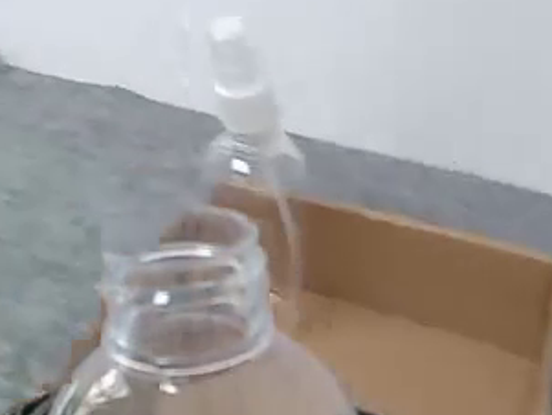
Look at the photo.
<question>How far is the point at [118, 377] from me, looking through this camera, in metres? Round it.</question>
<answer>That's 0.11 m.</answer>
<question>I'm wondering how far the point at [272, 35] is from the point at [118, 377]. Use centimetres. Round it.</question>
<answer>About 40 cm, straight-line.</answer>
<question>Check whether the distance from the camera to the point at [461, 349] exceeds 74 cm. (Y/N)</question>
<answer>N</answer>
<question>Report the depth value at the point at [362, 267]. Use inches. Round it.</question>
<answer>Somewhere near 15 in.</answer>
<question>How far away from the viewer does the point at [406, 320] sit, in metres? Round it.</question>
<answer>0.37 m, roughly.</answer>
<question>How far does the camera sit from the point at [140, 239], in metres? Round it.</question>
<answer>Maybe 0.42 m.</answer>
